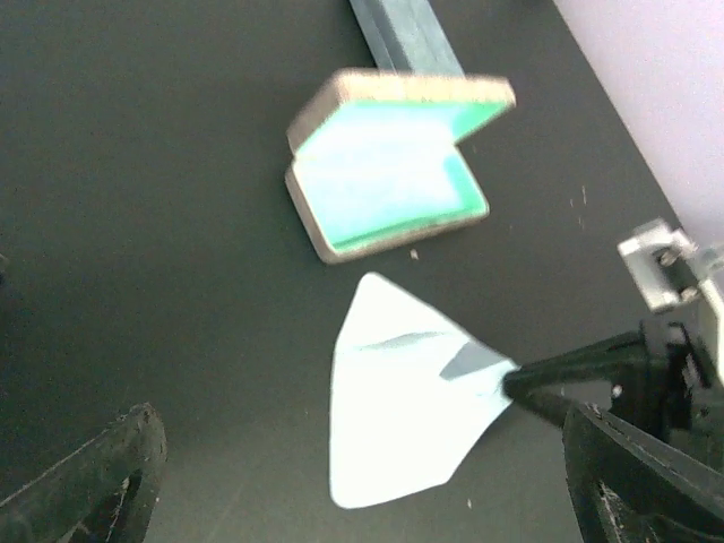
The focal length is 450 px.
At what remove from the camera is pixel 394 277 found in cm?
30.1

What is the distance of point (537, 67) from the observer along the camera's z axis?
573mm

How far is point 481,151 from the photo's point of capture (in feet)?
1.38

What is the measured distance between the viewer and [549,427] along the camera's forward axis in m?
0.32

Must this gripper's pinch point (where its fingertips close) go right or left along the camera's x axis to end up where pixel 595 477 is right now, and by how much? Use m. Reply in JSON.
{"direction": "right", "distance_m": 0.044}

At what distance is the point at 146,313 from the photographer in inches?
8.33

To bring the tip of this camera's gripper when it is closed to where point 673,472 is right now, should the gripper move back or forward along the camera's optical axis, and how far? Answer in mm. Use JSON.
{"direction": "back", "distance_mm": 31}

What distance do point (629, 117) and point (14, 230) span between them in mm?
800

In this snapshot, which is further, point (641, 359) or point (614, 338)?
point (614, 338)

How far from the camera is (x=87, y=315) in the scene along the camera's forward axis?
0.651 feet

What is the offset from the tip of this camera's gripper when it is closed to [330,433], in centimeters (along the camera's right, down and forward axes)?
(-1.8, 5.2, 14.0)

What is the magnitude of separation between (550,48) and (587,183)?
0.24 m

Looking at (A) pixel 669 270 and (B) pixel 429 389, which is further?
(B) pixel 429 389

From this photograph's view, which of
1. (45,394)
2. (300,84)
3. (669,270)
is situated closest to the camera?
(45,394)

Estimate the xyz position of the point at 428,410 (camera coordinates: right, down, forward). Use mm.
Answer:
(40, 83, 271)

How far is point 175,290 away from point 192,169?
0.08 m

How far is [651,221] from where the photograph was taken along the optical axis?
0.56m

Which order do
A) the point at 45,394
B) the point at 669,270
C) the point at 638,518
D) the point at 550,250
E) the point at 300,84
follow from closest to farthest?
1. the point at 638,518
2. the point at 45,394
3. the point at 669,270
4. the point at 300,84
5. the point at 550,250

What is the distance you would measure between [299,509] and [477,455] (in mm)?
123

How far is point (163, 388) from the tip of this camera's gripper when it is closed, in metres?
0.14

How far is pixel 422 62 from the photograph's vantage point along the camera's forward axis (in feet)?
1.19

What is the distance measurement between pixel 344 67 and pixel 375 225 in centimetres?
14.9

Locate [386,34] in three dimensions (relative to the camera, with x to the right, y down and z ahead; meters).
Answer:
(0.020, -0.203, 0.371)

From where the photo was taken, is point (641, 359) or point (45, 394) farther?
point (641, 359)

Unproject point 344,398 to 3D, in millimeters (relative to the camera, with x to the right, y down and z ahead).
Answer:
(-10, 69, 247)

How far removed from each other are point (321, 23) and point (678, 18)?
576mm

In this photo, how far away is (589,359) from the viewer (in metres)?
0.25
